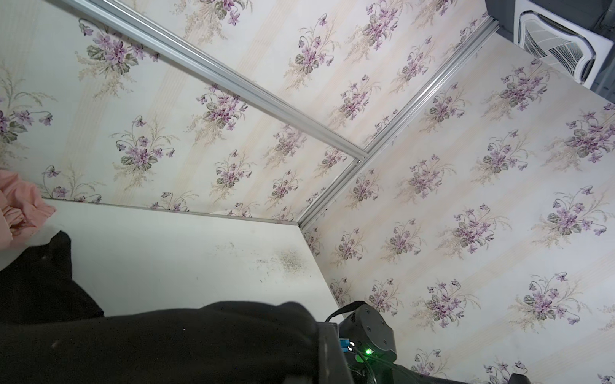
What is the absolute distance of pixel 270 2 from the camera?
1.705 feet

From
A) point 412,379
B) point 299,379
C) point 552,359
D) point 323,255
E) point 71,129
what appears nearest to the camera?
point 299,379

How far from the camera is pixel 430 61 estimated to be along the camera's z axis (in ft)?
2.645

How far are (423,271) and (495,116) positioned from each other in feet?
1.653

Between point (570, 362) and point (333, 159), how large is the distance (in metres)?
0.821

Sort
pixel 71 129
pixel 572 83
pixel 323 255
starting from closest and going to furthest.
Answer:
pixel 71 129
pixel 572 83
pixel 323 255

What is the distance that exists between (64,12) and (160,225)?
0.412 metres

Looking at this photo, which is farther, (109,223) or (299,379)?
(109,223)

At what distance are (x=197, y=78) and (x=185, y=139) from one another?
145mm

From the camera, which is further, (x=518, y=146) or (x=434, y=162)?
(x=434, y=162)

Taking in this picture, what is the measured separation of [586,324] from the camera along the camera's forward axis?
1.905 ft

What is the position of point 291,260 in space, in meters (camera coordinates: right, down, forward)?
(-0.053, 0.224, 0.901)

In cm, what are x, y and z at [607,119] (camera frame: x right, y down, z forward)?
(75.3, -16.8, 60.7)

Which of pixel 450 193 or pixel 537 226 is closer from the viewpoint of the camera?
pixel 537 226

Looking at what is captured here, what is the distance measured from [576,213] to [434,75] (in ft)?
1.787

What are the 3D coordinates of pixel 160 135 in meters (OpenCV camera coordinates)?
(-0.332, -0.119, 0.598)

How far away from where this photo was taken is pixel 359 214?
39.19 inches

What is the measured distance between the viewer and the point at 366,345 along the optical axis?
299mm

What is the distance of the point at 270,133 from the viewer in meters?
0.745

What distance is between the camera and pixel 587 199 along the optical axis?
0.610m

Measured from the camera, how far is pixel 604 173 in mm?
599

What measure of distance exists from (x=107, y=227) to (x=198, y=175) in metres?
0.230

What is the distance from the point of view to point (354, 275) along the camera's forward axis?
97.5cm
